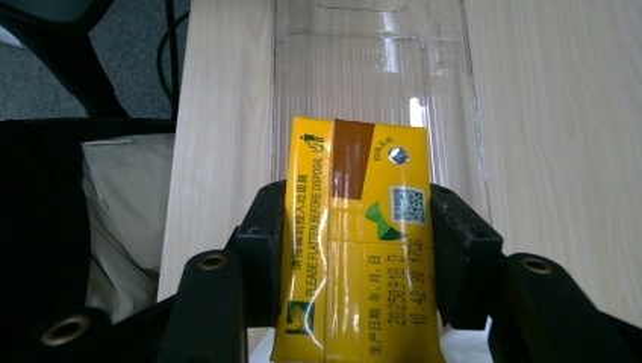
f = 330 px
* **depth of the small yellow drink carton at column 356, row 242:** 0.072 m.
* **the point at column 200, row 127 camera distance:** 0.308 m.
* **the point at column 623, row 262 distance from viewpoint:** 0.316 m.
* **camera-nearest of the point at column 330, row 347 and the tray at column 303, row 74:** The point at column 330, row 347.
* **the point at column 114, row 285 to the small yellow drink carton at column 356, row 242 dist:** 0.383 m.
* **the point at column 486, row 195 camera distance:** 0.320 m.
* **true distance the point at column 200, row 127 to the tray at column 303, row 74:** 0.114 m.
